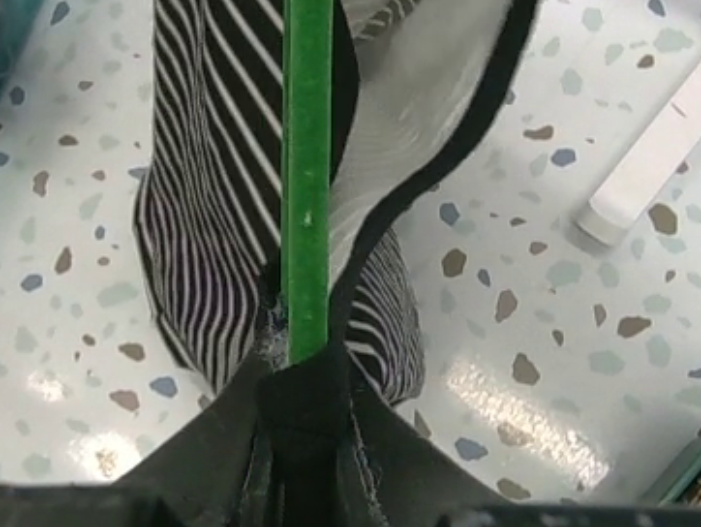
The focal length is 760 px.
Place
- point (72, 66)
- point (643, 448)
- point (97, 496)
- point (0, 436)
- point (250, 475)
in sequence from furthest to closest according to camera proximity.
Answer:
point (72, 66), point (0, 436), point (643, 448), point (250, 475), point (97, 496)

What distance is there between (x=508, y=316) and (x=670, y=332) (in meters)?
0.094

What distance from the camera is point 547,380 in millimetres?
454

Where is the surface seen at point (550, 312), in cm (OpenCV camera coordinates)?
(12.0, 3.0, 46.6)

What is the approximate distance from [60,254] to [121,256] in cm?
4.4

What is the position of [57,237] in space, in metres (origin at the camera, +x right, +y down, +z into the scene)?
(-0.202, -0.018, 0.513)

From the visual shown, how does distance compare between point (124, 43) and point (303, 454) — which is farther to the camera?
point (124, 43)

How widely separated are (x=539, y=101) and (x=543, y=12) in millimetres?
68

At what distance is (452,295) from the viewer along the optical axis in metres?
0.475

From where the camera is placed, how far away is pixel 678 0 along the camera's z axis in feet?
1.698

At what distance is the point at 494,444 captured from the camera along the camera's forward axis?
447mm

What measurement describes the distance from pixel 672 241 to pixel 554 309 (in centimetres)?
8.3

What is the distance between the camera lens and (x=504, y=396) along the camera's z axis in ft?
1.490

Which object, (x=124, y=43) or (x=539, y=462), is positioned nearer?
(x=539, y=462)

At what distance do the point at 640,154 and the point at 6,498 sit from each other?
0.481 m

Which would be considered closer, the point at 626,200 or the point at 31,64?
the point at 626,200

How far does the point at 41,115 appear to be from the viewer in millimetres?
542

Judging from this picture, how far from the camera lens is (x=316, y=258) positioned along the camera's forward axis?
98mm

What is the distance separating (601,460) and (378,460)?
15.32 inches

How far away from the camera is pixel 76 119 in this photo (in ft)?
1.766

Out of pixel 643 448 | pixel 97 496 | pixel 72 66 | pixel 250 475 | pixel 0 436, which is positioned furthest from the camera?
pixel 72 66

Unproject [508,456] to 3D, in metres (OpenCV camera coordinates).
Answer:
(0.091, 0.111, 0.444)

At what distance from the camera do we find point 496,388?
17.95 inches
